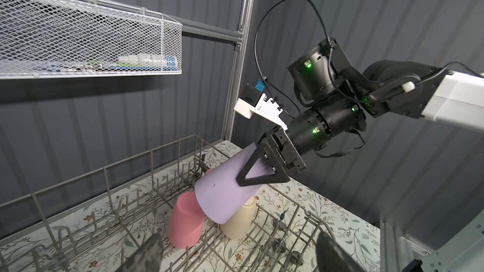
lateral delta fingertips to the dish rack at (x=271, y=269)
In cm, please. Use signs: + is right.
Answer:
8.5
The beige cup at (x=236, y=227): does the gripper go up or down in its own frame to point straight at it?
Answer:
down
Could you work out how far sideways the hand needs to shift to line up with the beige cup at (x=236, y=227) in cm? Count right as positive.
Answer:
-0.3
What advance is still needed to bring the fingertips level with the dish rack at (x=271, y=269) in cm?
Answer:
20.1
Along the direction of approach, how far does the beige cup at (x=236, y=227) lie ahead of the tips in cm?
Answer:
23.7
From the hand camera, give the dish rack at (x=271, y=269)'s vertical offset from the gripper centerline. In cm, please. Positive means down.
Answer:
37.9
